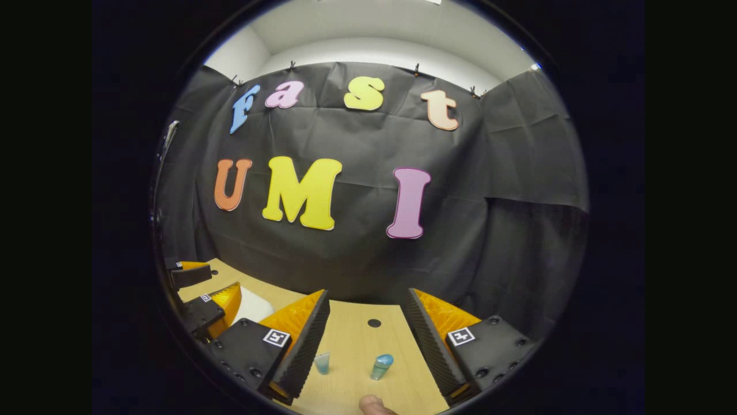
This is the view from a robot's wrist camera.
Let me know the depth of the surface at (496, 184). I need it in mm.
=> 745 mm
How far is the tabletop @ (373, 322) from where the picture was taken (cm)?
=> 69.2 cm
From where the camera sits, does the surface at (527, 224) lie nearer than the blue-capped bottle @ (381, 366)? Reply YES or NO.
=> NO
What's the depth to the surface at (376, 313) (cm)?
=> 75.9 cm
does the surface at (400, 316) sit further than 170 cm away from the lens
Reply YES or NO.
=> NO
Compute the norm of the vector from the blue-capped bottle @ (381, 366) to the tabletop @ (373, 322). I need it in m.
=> 0.365 m
